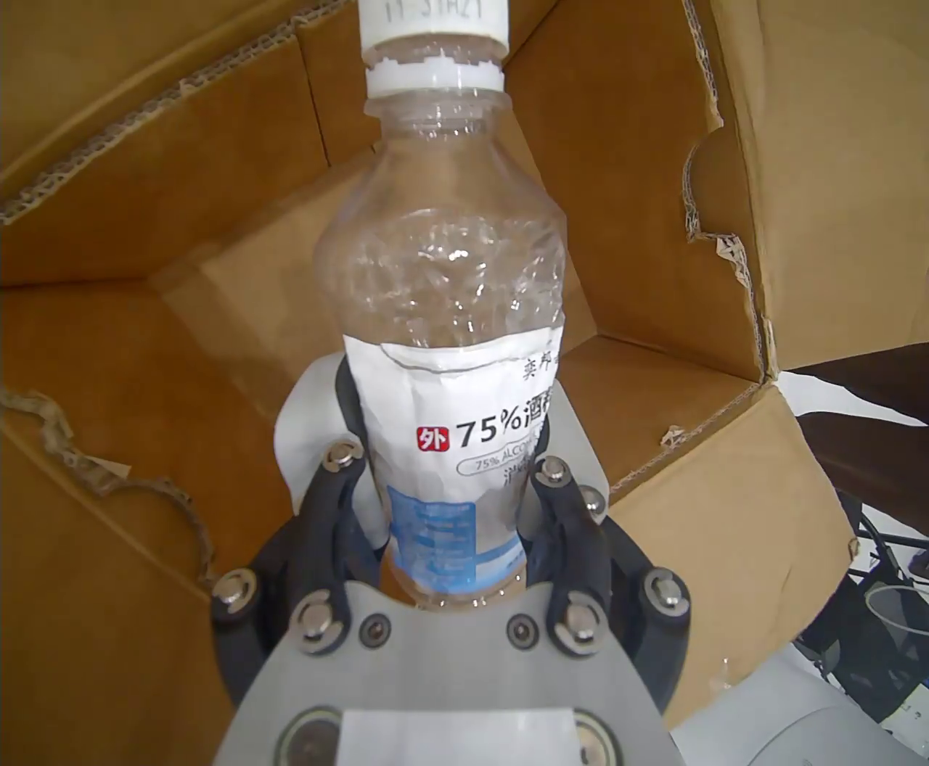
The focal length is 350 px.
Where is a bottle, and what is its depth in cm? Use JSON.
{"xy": [440, 264], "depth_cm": 7.1}
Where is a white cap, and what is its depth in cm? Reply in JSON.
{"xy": [385, 19], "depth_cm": 6.1}
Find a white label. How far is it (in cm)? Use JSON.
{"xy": [453, 421], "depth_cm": 8.6}
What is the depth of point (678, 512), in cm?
17.9
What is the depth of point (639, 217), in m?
0.21
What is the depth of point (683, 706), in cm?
16.7
